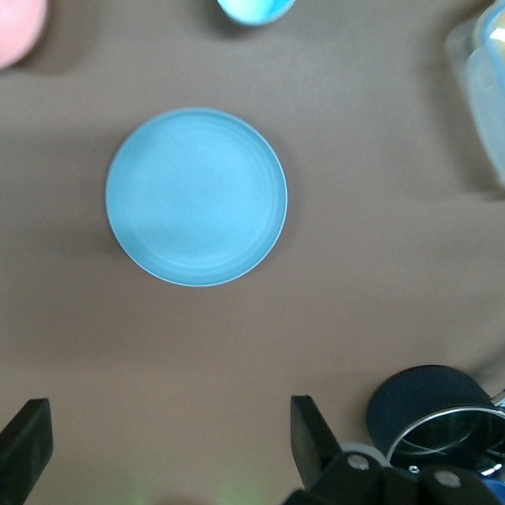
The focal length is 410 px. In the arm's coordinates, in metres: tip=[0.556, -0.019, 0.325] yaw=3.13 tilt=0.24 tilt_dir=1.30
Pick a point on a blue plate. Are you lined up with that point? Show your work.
Blue plate: at (198, 194)
Where the gripper would land: (204, 209)
Offset right in the image ~ -0.006 m
Offset up in the image ~ 0.018 m
Image right, in the arm's axes = (cos(yaw), sin(yaw)) = (cos(3.13), sin(3.13)) = (-1.000, 0.012)
Image up, in the arm's axes = (-sin(yaw), cos(yaw)) = (-0.012, -1.000)
Move = offset right * image right + offset up * image up = -0.006 * (-1.000, 0.012) + 0.018 * (-0.012, -1.000) = (0.006, -0.018) m
New position = tip + move = (0.556, -0.019) + (0.006, -0.018) = (0.562, -0.037) m
Length of the move = sqrt(0.006**2 + (-0.018)**2) = 0.019 m
Lined up (within 0.02 m)? 0.019 < 0.02, so yes
